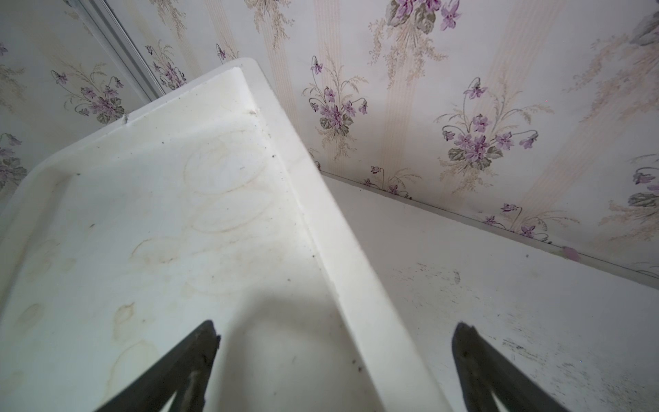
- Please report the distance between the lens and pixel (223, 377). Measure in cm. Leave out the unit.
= 9.4
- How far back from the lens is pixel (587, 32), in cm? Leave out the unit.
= 22.1
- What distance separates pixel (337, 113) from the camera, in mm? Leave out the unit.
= 414
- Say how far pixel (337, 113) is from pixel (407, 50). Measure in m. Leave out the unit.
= 0.149
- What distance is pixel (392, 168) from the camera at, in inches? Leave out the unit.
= 17.2
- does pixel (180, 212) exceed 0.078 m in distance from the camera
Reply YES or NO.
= YES
